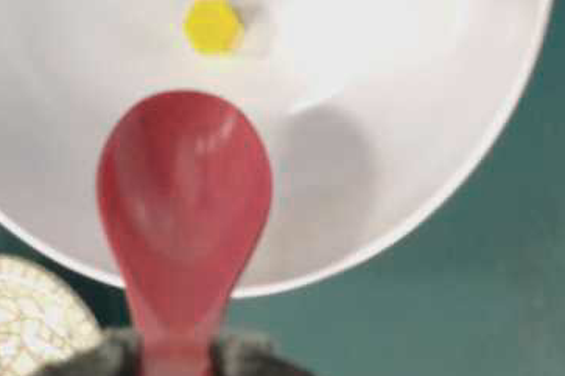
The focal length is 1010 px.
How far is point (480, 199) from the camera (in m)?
0.27
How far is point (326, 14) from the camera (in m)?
0.25
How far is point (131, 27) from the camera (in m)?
0.26
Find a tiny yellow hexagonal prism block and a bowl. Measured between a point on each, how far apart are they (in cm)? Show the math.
Tiny yellow hexagonal prism block: at (214, 28), depth ≈ 24.5 cm
Bowl: at (383, 62), depth ≈ 24.3 cm
Offset across the image ≈ 4.2 cm
Depth offset = 24.5 - 24.3 = 0.2 cm
Straight-line distance = √(offset across the image² + depth offset²) = √(4.2² + 0.2²) = 4.2 cm
